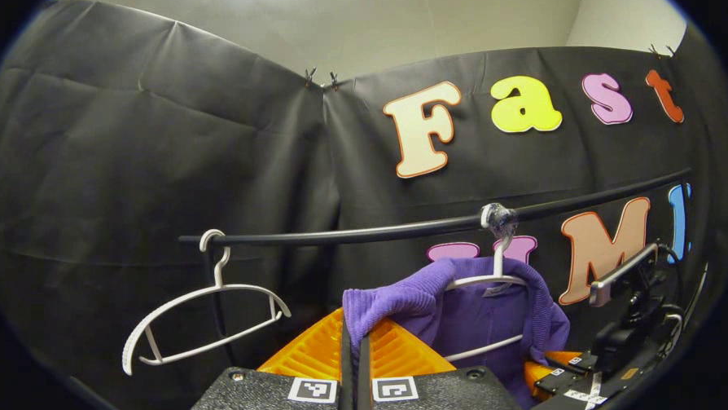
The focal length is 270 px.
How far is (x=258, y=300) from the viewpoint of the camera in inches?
20.83

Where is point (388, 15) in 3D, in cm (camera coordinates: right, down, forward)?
(15.6, -126.2, 114.4)

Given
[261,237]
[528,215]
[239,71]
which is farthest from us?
[239,71]

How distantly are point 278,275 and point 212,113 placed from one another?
47.9 cm

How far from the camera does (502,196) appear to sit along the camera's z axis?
61.4 centimetres

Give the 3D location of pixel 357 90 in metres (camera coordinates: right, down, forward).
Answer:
(-0.021, -0.489, 0.891)

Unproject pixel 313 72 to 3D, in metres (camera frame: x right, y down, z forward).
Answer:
(-0.200, -0.590, 0.893)

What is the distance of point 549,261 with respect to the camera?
20.84 inches

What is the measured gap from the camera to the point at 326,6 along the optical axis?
1170 millimetres

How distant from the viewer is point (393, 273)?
0.725 metres

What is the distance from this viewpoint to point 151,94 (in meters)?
0.363

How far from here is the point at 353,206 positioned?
32.03 inches

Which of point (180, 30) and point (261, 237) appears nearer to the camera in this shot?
point (261, 237)

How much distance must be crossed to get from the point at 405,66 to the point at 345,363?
989mm

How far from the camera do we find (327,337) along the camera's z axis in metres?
0.108

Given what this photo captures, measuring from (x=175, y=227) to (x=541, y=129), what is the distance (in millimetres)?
923

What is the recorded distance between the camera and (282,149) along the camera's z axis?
69.8 centimetres

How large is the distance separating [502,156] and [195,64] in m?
0.859

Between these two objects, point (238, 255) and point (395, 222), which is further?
point (395, 222)

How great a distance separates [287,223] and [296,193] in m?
0.106

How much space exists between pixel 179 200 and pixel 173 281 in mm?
179

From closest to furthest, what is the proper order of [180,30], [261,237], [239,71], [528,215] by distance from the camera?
[528,215] < [261,237] < [180,30] < [239,71]

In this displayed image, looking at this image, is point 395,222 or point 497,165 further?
point 395,222
